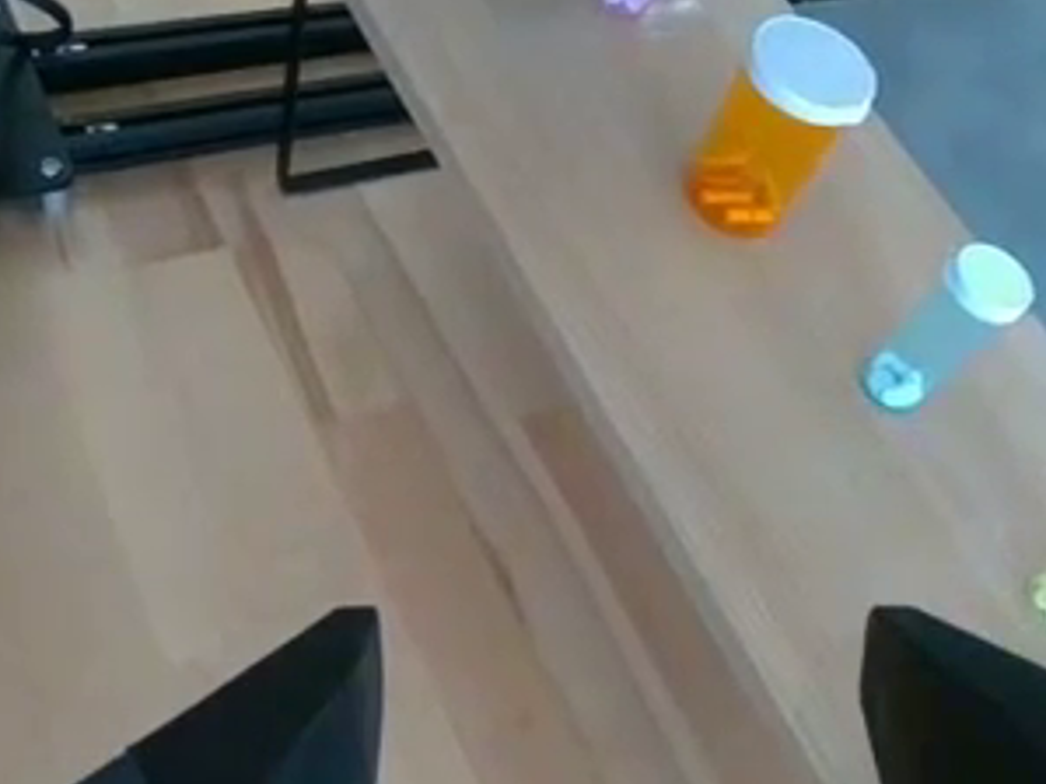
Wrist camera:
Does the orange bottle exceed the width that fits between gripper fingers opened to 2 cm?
yes
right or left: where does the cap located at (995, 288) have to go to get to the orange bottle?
left
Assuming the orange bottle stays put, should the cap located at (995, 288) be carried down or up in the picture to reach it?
up
